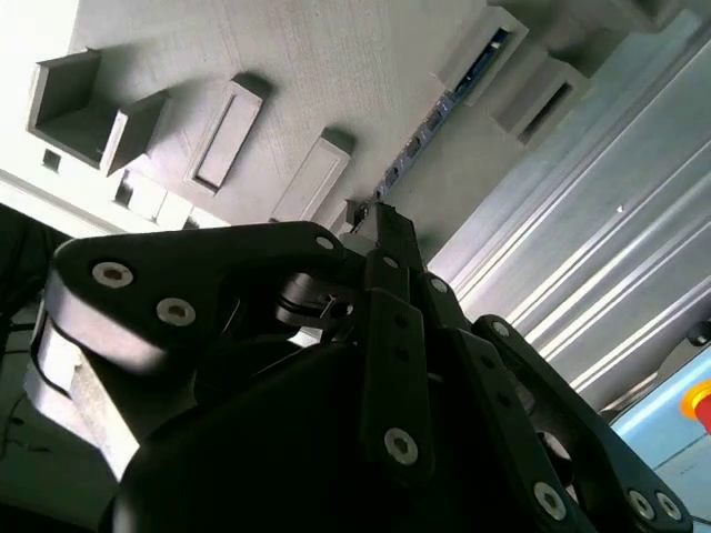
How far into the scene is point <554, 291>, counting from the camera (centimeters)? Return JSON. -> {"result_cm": 26.9}
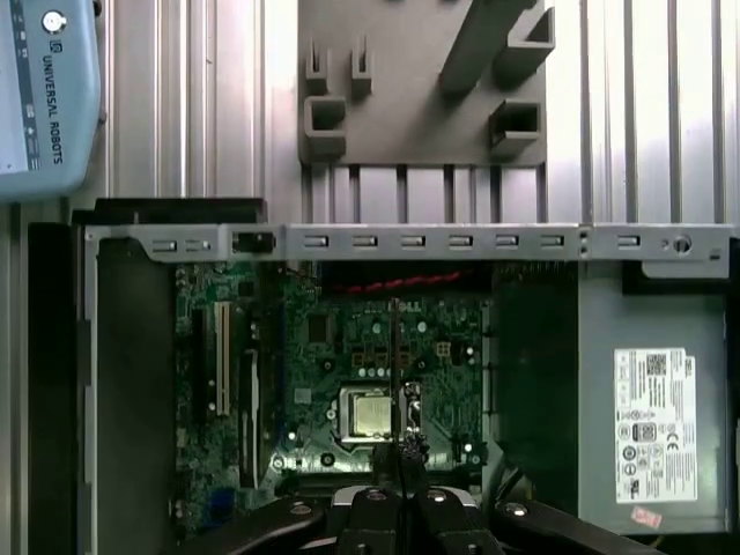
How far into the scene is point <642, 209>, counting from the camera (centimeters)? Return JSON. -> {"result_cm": 38.9}
